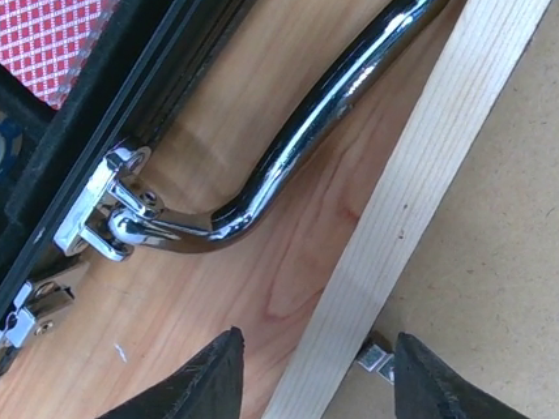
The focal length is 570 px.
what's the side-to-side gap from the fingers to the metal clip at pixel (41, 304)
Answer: Left 7.5 centimetres
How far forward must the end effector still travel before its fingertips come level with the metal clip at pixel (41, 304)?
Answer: About 1.0 centimetres
